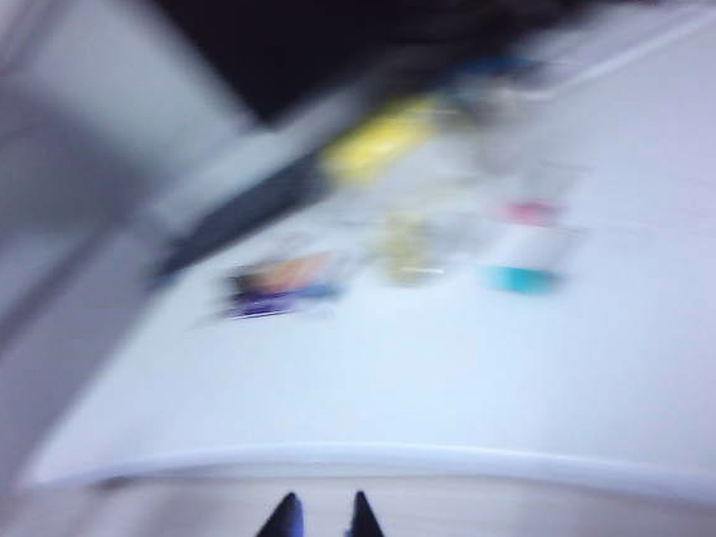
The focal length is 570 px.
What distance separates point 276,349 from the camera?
426 mm

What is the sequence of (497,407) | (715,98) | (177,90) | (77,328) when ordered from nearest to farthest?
(497,407) < (715,98) < (177,90) < (77,328)

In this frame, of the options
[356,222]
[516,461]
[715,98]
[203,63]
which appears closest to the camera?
[516,461]

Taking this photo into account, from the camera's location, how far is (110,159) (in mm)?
964

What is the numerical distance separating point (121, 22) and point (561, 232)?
67.7 cm

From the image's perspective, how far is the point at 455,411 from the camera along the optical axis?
25.6cm

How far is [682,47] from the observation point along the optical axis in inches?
13.78

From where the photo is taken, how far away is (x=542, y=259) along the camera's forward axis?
292mm

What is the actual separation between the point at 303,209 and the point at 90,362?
0.468 metres

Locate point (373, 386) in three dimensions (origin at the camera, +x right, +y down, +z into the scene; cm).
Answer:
(0.9, 6.4, 31.1)

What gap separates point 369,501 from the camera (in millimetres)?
339

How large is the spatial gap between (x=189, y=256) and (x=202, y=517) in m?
0.403

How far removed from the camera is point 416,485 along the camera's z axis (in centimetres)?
32.3

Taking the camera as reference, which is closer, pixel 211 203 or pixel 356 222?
pixel 356 222

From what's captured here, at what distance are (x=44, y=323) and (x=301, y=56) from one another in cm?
58.7

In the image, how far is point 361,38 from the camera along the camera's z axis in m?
0.519

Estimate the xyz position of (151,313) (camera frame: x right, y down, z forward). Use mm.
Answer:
(-264, 58, 749)

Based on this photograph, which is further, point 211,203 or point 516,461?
point 211,203

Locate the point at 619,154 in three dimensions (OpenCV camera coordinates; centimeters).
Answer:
(14.4, -6.3, 31.2)

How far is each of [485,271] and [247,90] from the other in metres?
0.399

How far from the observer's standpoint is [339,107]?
69.4 centimetres

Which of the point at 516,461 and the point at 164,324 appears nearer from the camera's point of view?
the point at 516,461

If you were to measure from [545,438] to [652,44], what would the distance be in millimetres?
293
